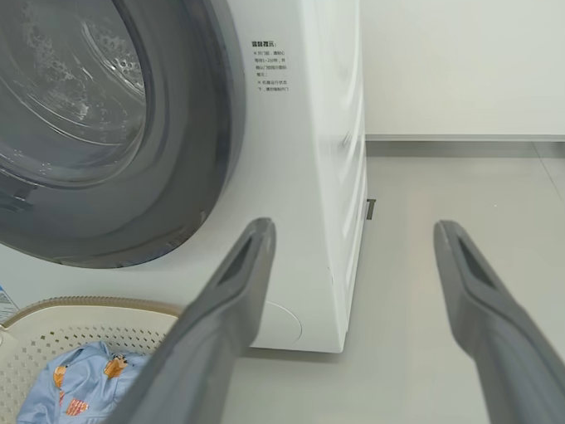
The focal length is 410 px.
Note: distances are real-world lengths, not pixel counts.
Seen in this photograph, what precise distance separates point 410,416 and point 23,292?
1.851 feet

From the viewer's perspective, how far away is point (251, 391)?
1.913ft

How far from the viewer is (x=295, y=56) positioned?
34.0 cm

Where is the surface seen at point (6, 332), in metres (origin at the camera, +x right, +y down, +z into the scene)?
(-0.345, 0.151, 0.563)

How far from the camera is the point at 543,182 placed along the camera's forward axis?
0.869 m

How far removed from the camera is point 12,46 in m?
0.448

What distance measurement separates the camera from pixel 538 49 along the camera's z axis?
79.8cm

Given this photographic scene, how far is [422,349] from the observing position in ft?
1.927

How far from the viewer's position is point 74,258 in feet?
1.624

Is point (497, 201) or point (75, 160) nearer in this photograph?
point (75, 160)

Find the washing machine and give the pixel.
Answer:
[323,144]

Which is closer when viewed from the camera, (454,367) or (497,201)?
(454,367)

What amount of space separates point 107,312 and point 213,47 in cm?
40.3

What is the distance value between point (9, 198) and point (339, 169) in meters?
0.372

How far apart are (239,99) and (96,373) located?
1.229 feet

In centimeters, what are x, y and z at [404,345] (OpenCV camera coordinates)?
(17.9, 19.7, 59.7)

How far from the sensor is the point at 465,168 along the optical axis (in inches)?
38.07
